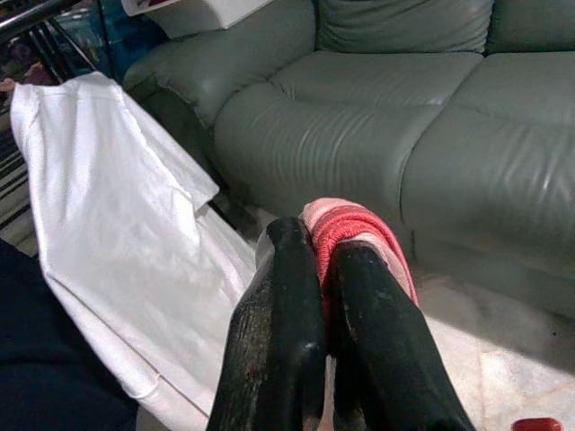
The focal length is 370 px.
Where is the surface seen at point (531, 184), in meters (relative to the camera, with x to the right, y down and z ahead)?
(0.373, -0.047, 0.556)

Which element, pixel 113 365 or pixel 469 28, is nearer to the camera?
pixel 113 365

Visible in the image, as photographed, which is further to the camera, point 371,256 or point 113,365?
point 113,365

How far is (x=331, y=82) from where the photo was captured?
0.935m

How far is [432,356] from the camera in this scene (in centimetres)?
5.7

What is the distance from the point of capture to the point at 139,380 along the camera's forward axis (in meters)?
0.439

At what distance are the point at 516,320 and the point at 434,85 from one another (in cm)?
56.9

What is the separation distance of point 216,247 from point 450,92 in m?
0.614

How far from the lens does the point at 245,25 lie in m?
1.017

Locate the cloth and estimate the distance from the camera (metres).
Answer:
[351,228], 0.083 metres

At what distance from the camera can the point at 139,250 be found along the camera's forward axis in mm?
506

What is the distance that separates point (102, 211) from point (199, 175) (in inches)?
11.17

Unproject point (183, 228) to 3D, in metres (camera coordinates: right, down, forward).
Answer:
(-0.185, 0.024, 0.631)

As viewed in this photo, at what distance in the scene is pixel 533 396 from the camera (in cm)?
72.6

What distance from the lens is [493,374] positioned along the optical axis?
76.8 cm

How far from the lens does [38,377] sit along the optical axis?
412 millimetres

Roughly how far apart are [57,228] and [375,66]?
842mm

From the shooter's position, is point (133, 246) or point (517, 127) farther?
point (517, 127)
